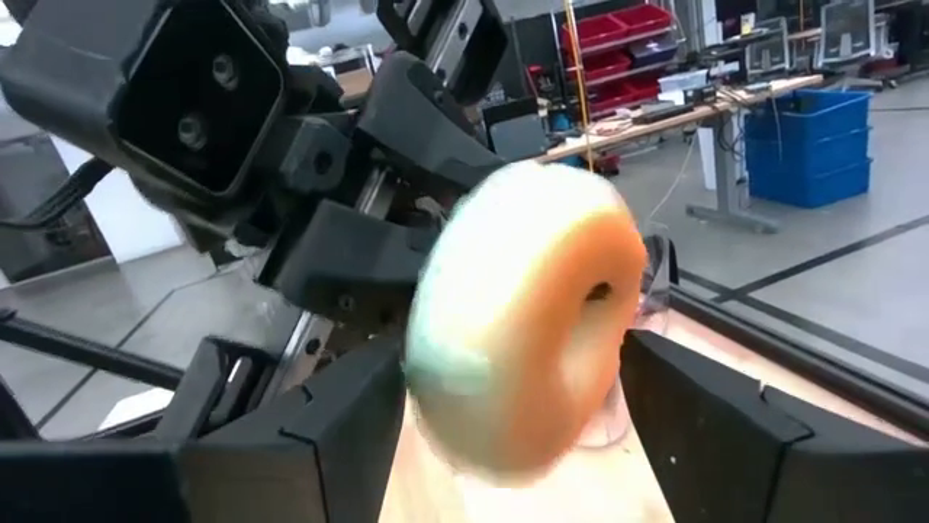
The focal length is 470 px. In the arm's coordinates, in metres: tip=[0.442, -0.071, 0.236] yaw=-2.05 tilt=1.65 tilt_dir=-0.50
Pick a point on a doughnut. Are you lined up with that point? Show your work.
Doughnut: at (530, 320)
Where the gripper would land if it went straight down: (511, 342)
Error right in the picture ≈ 0.005 m
Error up in the picture ≈ -0.020 m, ignoring height (the point only appears above the landing spot because of the viewpoint)
Picture right, in the arm's axes = (cos(yaw), sin(yaw)) = (cos(-2.05), sin(-2.05)) = (-0.461, -0.887)
Picture up, in the arm's axes = (-sin(yaw), cos(yaw)) = (0.887, -0.461)
Move = error right · picture right + error up · picture up = 0.005 · (-0.461, -0.887) + (-0.020) · (0.887, -0.461) = (-0.020, 0.005) m
Goal = tip + move = (0.442, -0.071) + (-0.020, 0.005) = (0.422, -0.066) m
Length of the move = √((-0.020)² + 0.005²) = 0.021 m
Lined up (within 0.02 m)? 0.021 ≥ 0.02, so no
